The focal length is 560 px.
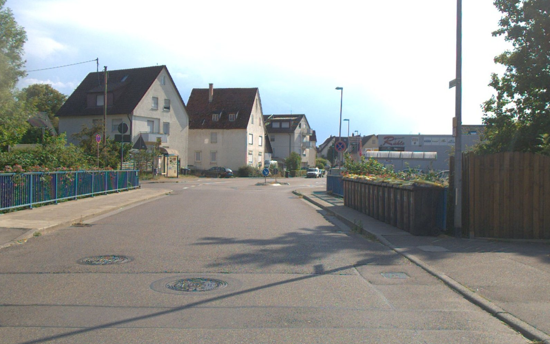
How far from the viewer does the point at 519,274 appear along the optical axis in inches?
314

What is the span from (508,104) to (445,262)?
19654 mm

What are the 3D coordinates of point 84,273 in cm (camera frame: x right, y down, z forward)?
(-272, 138, 800)

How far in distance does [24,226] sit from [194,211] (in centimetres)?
625

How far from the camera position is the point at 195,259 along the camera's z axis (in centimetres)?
922

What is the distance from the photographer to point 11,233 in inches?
447

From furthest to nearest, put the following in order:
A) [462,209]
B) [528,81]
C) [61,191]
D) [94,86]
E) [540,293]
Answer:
[94,86]
[528,81]
[61,191]
[462,209]
[540,293]

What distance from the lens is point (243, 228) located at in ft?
44.4

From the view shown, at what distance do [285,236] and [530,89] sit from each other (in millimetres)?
17815

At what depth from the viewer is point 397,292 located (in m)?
7.19

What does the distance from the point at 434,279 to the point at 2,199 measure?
37.0ft

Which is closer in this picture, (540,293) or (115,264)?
(540,293)

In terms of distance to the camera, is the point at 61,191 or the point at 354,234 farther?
the point at 61,191

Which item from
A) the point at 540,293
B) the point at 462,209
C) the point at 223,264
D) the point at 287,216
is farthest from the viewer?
the point at 287,216

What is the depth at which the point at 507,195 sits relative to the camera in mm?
12015

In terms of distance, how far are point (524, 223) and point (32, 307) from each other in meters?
9.93

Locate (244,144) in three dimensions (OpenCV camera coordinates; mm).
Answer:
(-4419, -3805, 79699)

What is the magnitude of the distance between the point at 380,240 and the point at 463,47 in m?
4.31

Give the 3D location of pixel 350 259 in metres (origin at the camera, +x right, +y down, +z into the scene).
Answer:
(1.29, 1.41, 9.50)

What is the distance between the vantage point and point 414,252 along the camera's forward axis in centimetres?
1019

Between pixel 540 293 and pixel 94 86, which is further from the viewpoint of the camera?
pixel 94 86

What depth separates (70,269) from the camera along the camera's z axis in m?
8.41

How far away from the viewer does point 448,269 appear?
8.46 m
